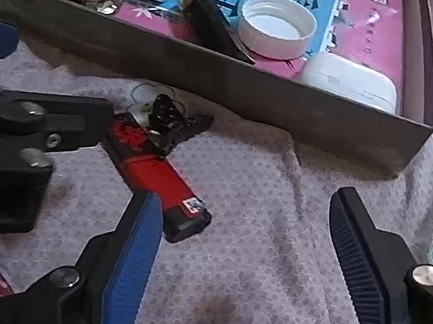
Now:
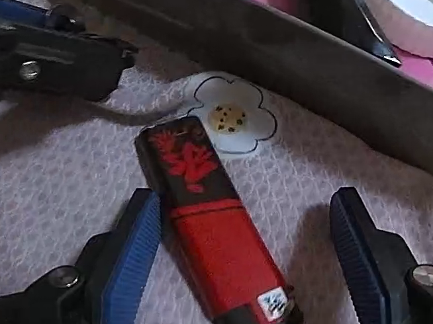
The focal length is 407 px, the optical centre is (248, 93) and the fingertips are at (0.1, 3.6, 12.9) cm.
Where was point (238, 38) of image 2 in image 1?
[155, 59]
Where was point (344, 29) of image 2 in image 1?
[223, 49]
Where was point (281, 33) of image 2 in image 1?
[183, 54]
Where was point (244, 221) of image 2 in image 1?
[166, 160]
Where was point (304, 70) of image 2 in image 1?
[199, 75]
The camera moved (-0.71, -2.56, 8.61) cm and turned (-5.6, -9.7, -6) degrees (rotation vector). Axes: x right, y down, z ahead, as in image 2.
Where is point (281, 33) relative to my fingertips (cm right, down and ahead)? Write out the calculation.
Same point in image 1: (183, 54)
Lens distortion: too large to triangulate
Estimated depth ~ 12.1 cm
Right of the camera = (x - centre x) * depth / focal length = (281 - 248) * 12.1 / 407 = 1.0 cm
Down from the camera = (y - centre y) * depth / focal length = (33 - 93) * 12.1 / 407 = -1.8 cm
Offset = (right, down, depth) - fingertips = (1.0, -1.8, 12.1) - (0.1, 3.6, 12.9) = (0.9, -5.4, -0.8) cm
Between the fingers? no
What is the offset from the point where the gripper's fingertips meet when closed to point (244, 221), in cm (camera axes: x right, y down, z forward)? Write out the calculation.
Same point in image 1: (166, 160)
Lens distortion: small
Corrected for the turn = (166, 160) rotated by (5.6, 9.7, 6) degrees = (232, 114)
Shift in y = 114 - 221 = -107 px
Pixels from centre = 114 - 93 = 21 px
Depth = (focal length * move down - pixels from centre * move ahead) / shift = (407 * (-2.56) - 21 * 8.61) / (-107) = (-1041.92 - 180.81) / (-107) = -1222.73 / (-107) = 11.4 cm
Right of the camera = (x - centre x) * depth / focal length = (244 - 248) * 11.4 / 407 = -0.1 cm
Down from the camera = (y - centre y) * depth / focal length = (221 - 93) * 11.4 / 407 = 3.6 cm
Offset = (right, down, depth) - fingertips = (-0.1, 3.6, 11.4) - (0.1, 3.6, 12.9) = (-0.2, 0.0, -1.5) cm
Between the fingers? yes
